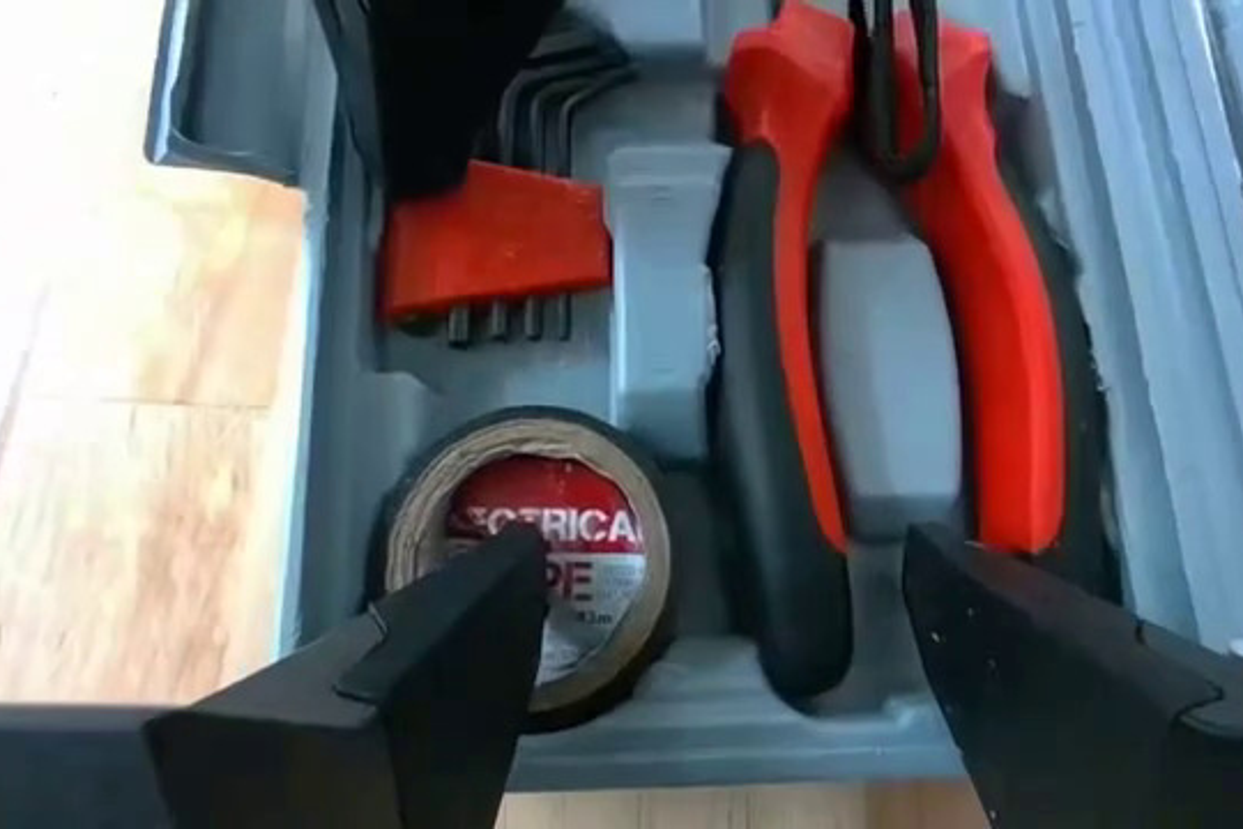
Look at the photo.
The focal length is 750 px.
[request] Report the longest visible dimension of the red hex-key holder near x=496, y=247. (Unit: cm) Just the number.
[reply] 3.3
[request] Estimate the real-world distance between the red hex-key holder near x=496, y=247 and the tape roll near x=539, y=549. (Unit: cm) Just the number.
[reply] 4.5
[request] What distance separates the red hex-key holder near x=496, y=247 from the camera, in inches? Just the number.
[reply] 4.4
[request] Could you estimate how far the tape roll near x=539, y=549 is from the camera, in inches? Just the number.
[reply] 3.9
